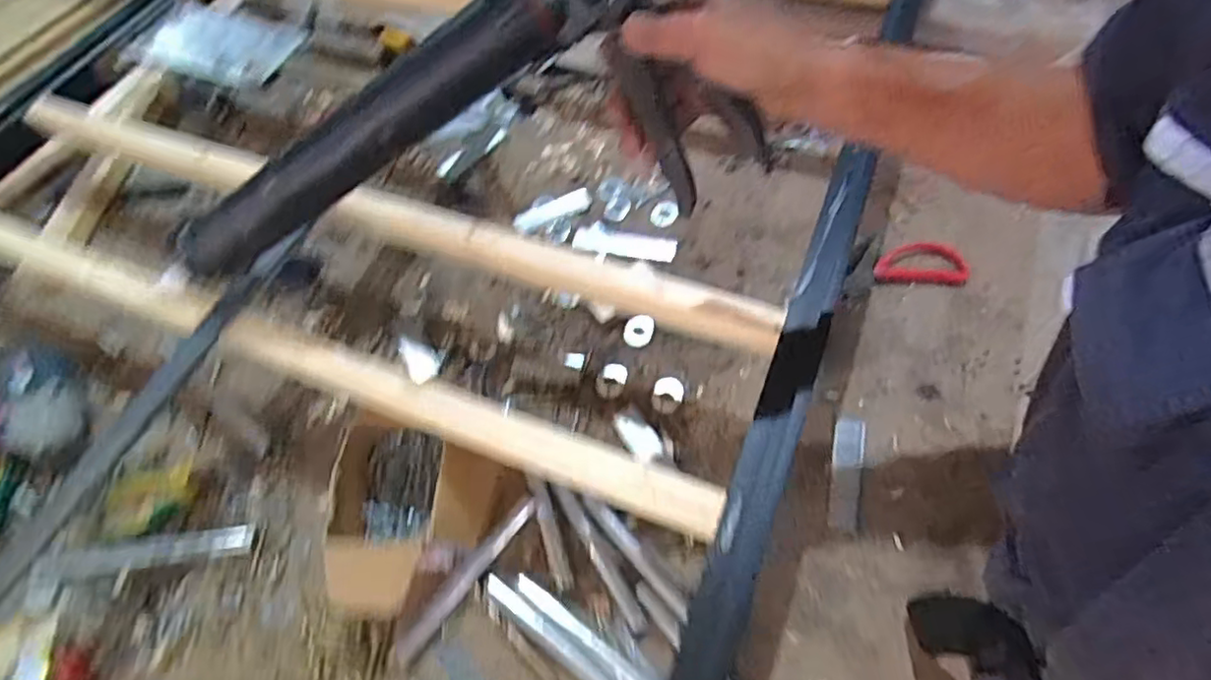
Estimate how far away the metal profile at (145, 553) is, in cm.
58.4
